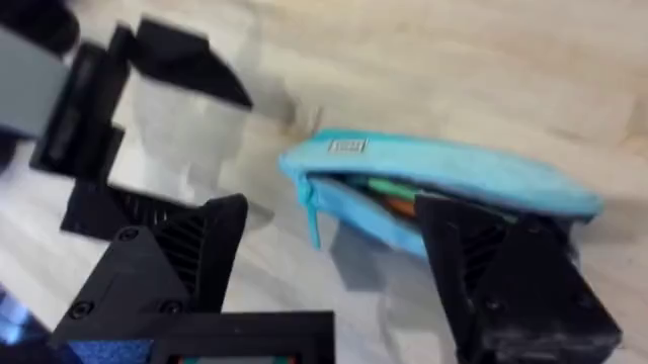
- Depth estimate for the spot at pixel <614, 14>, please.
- About 0.295 meters.
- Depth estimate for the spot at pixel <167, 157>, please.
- About 0.449 meters.
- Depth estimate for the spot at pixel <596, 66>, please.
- About 0.294 meters.
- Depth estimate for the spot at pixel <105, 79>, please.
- About 0.268 meters.
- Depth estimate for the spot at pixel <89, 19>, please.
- About 0.540 meters.
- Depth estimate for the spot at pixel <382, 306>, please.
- About 0.333 meters.
